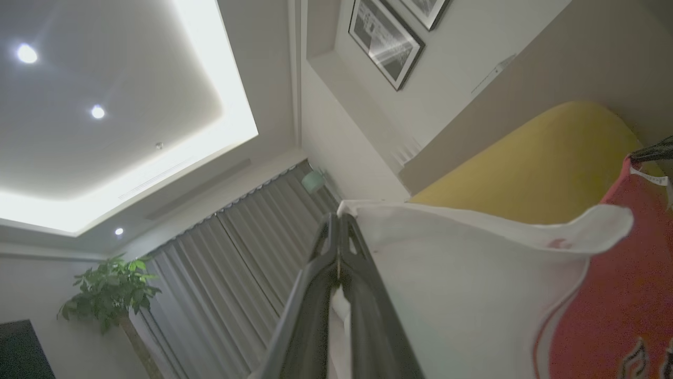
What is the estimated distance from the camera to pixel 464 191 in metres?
1.02

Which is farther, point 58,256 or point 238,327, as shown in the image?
point 238,327

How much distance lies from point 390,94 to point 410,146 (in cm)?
42.1

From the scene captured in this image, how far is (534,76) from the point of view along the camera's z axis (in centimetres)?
85.3

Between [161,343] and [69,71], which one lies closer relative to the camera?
[69,71]

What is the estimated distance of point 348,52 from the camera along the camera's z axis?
2.10 m

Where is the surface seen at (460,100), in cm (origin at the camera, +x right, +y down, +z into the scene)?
(72.4, -58.0, 147.6)

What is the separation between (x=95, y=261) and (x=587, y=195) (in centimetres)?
441.3

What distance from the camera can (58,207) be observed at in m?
2.37

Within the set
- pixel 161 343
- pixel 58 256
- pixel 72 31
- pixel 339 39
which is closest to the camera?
pixel 72 31

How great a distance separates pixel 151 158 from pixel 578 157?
323.7cm

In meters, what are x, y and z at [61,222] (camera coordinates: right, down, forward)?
(-2.737, 0.224, 2.418)

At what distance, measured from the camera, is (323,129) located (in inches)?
109.51

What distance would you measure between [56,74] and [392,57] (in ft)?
7.07

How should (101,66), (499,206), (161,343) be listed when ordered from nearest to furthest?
1. (499,206)
2. (101,66)
3. (161,343)

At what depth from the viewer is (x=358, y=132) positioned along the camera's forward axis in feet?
6.97

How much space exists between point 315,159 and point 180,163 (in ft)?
5.51

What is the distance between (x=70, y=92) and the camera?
1651 mm

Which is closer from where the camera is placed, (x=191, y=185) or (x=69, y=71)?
(x=69, y=71)

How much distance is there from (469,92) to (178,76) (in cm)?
216.0

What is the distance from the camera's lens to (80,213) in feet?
8.54

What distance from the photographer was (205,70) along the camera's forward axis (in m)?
2.15

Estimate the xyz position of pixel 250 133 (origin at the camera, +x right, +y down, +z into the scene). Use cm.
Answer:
(-104.9, -81.0, 311.1)
